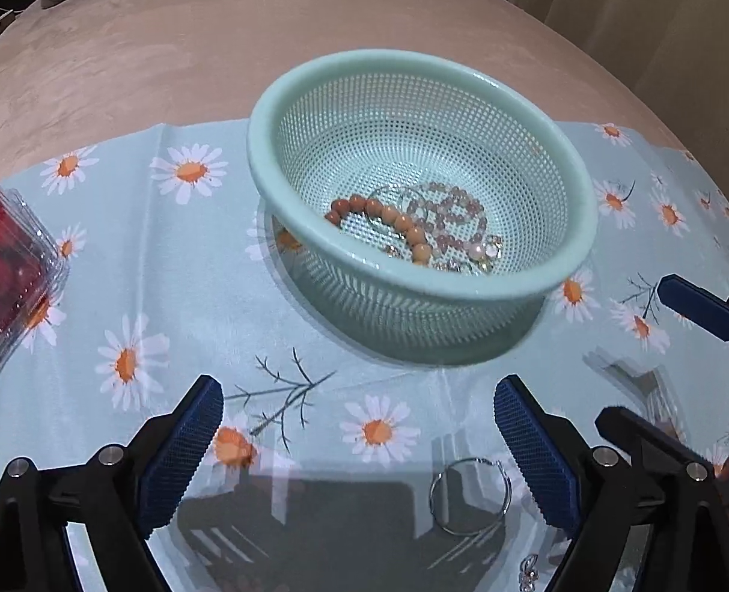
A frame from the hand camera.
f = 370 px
Query: Check: point 219,116 nearer than 700 millimetres to camera?
Result: Yes.
Query: Would you say point 529,3 lies more than 2000 millimetres from where the camera is?
Result: No.
Query: Order point 395,452 and point 371,36 by distance to the camera: which is closest?
Result: Point 395,452.
Query: Depth reading at point 386,401?
Result: 196 millimetres.
Query: Point 463,55 vs point 71,165: is the first one farther from the camera?
Result: Yes.
Query: Compute the norm of the vector from point 71,165 to point 395,452.
Result: 335 millimetres.
Query: Estimate the real-world distance between point 386,401 and point 529,3.
Result: 1709 millimetres.
